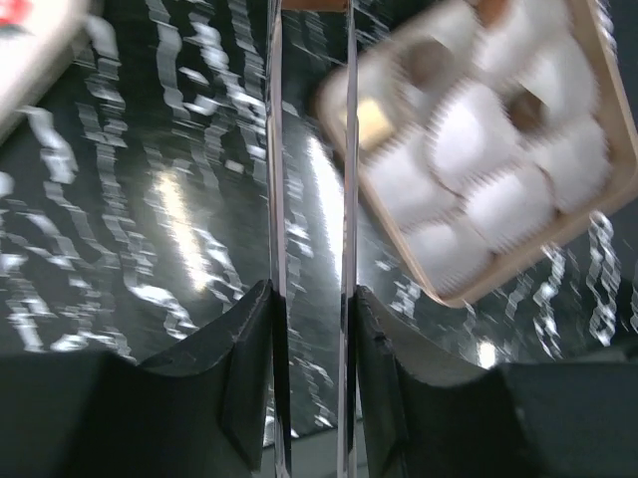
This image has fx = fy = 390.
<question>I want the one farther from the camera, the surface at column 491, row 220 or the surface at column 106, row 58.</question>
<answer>The surface at column 491, row 220.</answer>
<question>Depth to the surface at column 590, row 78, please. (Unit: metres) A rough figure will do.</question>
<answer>0.27 m.</answer>
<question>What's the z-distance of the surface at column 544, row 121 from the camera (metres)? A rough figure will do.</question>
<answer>0.30 m.</answer>
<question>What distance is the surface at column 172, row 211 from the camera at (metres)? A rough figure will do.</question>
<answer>0.29 m.</answer>
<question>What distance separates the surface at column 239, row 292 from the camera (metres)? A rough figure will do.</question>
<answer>0.32 m.</answer>
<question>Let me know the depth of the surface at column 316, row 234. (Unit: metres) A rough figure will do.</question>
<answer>0.32 m.</answer>
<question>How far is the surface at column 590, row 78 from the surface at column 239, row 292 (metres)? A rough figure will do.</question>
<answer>0.31 m.</answer>
